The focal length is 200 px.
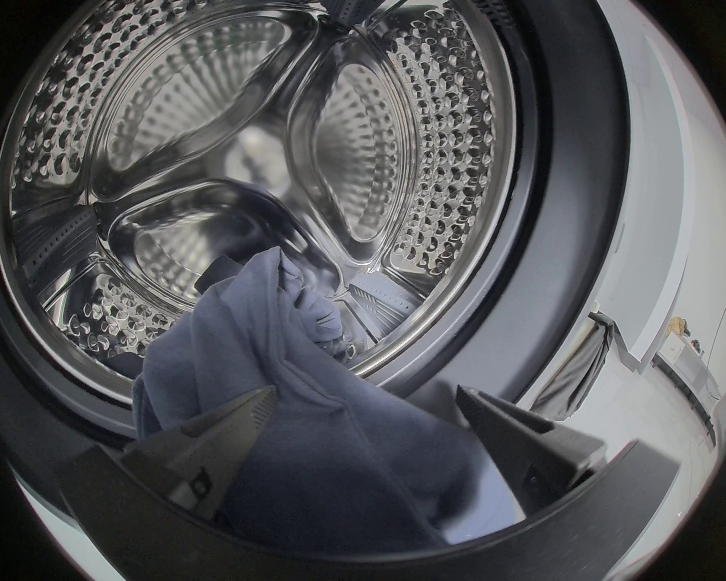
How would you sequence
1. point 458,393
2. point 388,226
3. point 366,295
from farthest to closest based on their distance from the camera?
1. point 388,226
2. point 366,295
3. point 458,393

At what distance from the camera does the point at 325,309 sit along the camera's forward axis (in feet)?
0.89

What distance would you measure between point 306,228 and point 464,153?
24.7 cm

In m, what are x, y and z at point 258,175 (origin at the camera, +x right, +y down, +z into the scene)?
(-0.130, -0.142, 0.205)

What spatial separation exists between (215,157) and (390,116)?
283 millimetres

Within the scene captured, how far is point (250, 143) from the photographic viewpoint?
178 mm

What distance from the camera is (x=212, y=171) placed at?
17.5 cm

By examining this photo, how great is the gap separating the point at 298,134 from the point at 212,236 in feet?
0.56

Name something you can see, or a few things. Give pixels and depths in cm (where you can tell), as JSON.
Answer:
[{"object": "garment", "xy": [326, 424]}, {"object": "steel drum", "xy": [227, 152], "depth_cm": 17.1}]

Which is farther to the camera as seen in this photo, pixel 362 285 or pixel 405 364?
pixel 362 285

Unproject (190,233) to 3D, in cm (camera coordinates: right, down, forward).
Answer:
(-22.6, -7.4, 19.9)

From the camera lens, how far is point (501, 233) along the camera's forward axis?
107mm

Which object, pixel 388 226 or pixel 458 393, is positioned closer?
pixel 458 393

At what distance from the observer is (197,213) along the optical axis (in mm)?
193

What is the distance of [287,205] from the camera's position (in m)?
0.24

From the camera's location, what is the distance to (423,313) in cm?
13.9

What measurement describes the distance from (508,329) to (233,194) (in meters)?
0.30

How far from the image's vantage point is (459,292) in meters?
0.12
